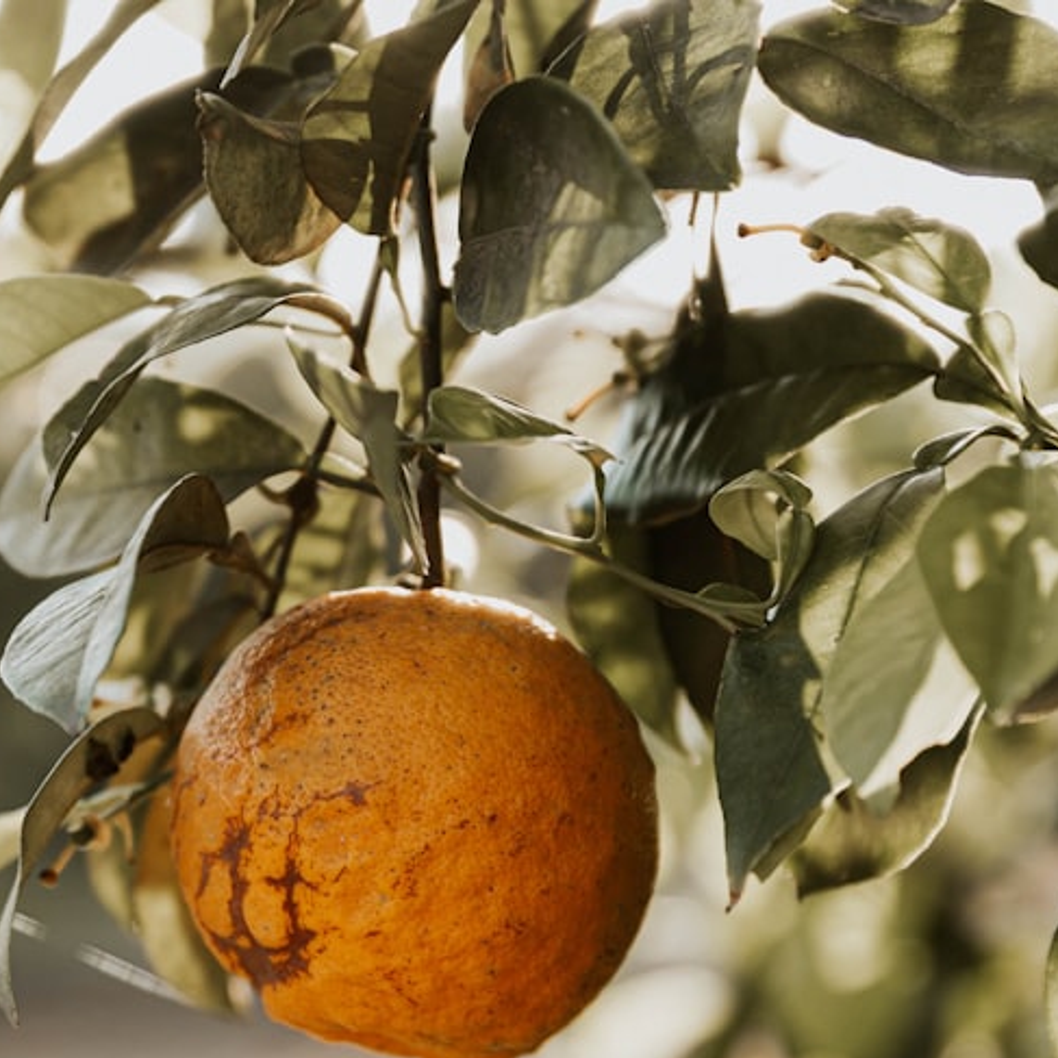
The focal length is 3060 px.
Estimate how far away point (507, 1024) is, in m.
0.48
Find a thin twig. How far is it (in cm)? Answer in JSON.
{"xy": [431, 350], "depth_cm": 46.9}
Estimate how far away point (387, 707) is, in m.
0.46
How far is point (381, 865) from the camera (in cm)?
46.5
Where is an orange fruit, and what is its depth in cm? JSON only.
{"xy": [413, 822], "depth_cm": 46.4}
